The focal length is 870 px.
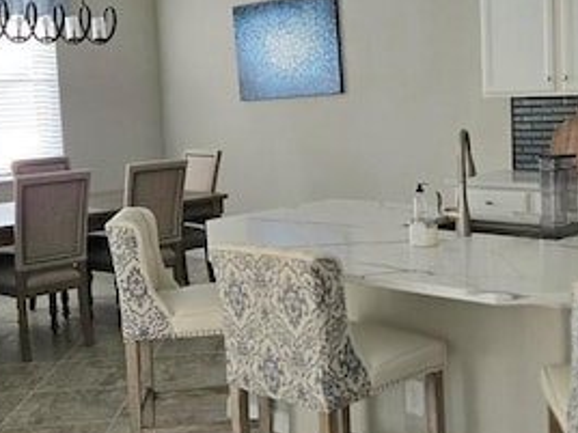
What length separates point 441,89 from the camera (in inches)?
216

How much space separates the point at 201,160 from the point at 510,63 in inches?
97.5

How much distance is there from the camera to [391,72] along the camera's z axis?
578cm

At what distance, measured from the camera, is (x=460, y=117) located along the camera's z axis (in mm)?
5391

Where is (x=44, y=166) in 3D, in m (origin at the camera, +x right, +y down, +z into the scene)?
(-1.72, -0.36, 6.40)

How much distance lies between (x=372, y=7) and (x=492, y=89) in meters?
1.37

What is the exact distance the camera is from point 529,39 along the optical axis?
180 inches

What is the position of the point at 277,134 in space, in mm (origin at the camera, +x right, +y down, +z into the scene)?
(-81, -638, 6746)

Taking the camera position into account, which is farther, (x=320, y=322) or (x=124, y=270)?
(x=124, y=270)

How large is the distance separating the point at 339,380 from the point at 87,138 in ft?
17.6

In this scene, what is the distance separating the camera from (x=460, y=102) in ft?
17.6

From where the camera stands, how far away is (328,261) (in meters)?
2.22

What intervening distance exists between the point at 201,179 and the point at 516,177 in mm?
2396

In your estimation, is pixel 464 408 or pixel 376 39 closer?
pixel 464 408

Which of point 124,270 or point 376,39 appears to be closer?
point 124,270

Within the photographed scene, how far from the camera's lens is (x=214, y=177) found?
20.2ft

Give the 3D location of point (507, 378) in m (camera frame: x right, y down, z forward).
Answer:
(0.65, 0.48, 2.57)

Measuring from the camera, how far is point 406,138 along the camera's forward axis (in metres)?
5.77

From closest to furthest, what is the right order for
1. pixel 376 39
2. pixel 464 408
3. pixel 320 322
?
pixel 320 322, pixel 464 408, pixel 376 39

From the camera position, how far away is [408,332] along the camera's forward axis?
8.84 ft

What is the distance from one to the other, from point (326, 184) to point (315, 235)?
11.3 feet

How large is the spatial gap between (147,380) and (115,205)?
92.4 inches

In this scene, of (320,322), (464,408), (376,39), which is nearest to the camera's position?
(320,322)
